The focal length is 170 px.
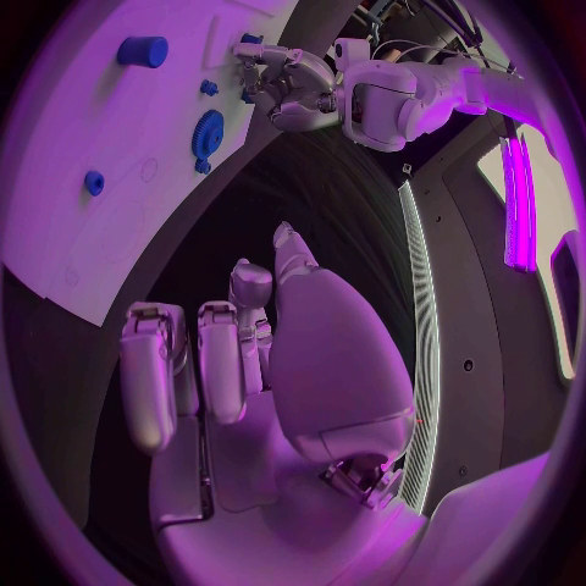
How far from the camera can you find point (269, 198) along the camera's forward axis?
2.296ft

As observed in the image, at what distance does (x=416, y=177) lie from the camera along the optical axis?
2076 millimetres

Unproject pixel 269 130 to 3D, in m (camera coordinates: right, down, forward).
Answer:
(-0.062, -0.408, 0.415)

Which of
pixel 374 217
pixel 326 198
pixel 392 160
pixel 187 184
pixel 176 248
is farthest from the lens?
pixel 392 160

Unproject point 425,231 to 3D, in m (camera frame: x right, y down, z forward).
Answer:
(1.717, -0.621, 1.591)

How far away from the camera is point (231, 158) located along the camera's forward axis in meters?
0.315

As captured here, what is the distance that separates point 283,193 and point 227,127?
588mm

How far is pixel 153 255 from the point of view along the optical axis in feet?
0.713

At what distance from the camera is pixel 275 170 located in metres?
0.784

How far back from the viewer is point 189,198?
0.827 ft

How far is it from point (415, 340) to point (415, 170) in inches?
102.79

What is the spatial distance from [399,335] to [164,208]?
4.482ft

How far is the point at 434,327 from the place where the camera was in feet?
3.730

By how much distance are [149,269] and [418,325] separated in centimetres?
169.8

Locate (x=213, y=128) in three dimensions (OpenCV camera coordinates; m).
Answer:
(-0.101, -0.175, 0.163)

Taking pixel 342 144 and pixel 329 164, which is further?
pixel 342 144

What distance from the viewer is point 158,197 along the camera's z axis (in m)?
0.156

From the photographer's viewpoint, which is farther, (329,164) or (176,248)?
(329,164)

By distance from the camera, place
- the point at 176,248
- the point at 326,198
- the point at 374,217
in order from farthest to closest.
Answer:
the point at 374,217 > the point at 326,198 > the point at 176,248

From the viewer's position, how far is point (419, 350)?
1076mm

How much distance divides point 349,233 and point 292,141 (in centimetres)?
67.5

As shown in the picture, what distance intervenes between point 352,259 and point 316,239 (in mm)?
283

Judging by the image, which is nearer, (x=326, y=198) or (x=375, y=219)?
(x=326, y=198)
